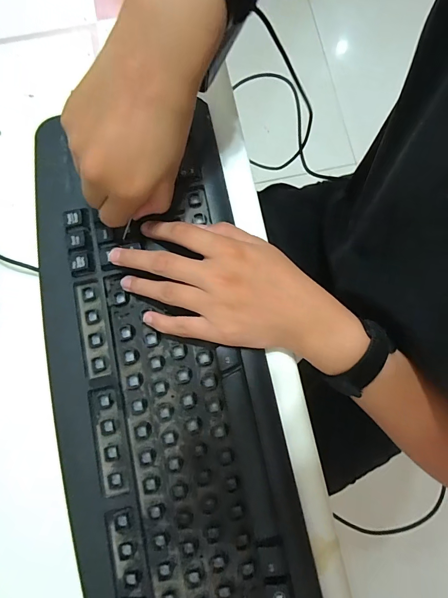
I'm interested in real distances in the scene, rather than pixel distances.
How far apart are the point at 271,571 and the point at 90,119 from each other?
0.318 meters

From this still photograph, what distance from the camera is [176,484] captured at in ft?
0.911

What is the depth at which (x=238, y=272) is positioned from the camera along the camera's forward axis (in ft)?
0.842

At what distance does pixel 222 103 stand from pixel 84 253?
0.628ft

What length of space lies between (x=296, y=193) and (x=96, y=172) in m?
0.431

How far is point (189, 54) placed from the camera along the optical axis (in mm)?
194

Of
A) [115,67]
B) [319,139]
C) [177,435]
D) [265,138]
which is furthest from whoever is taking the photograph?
[319,139]

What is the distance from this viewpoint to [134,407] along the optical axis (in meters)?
0.286

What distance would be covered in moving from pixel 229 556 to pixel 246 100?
1.791 feet

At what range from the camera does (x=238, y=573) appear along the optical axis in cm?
26.7

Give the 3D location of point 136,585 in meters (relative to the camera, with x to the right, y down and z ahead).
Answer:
(-0.058, 0.198, 0.270)

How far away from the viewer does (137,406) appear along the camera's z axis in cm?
28.6

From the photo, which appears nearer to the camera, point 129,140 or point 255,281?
point 129,140

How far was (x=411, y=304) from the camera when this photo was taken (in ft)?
0.847

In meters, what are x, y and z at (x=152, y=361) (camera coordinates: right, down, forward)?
(-0.054, 0.046, 0.290)

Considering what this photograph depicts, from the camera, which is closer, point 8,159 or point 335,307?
point 335,307

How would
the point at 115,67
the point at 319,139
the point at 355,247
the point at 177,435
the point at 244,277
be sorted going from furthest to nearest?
the point at 319,139 > the point at 355,247 > the point at 177,435 > the point at 244,277 > the point at 115,67

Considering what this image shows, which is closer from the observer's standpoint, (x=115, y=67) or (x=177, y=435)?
(x=115, y=67)

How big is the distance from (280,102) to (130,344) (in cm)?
43.3

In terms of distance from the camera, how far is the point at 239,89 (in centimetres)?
50.1

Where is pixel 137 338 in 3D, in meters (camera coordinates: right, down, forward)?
(-0.066, 0.029, 0.292)

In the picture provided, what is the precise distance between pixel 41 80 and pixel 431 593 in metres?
1.516

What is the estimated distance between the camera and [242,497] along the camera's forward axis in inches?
10.74
